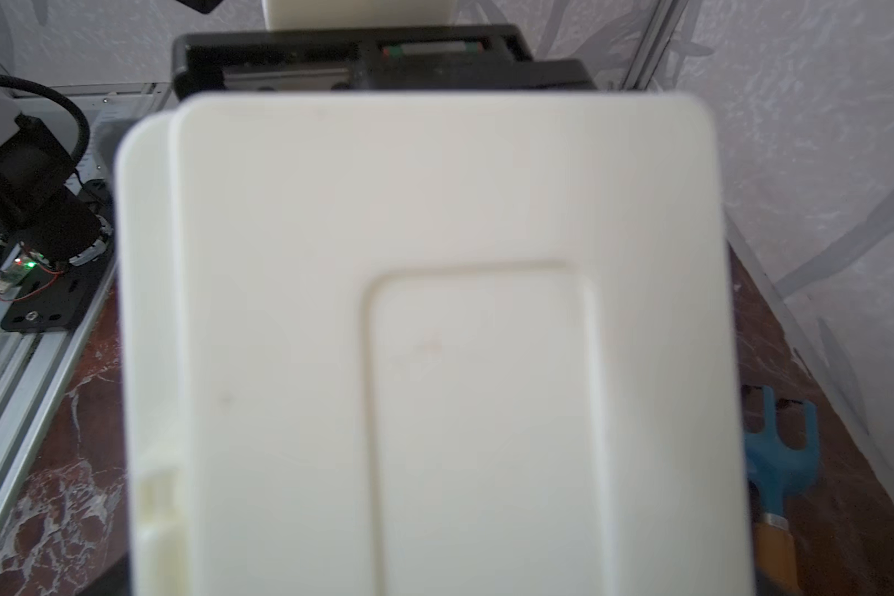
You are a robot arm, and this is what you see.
The along-axis distance from the fingertips to the wooden handle works out to 95 millimetres.
The horizontal offset in the image from the tool tip to the wooden handle is 246 millimetres to the right.
In the tool frame, the up-or-down offset from the tool line to the wooden handle is 195 millimetres down.
